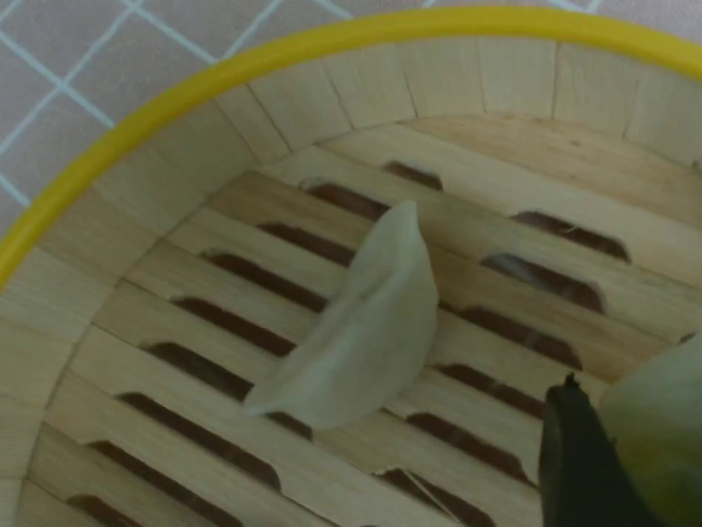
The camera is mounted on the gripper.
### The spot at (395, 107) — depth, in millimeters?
201 millimeters

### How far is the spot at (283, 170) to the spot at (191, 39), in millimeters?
79 millimeters

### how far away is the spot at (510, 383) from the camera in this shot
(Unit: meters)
0.165 meters

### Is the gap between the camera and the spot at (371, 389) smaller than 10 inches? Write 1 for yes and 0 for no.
1

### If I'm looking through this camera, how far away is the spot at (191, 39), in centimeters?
25.3 centimeters

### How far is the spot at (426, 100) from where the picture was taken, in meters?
0.198 meters

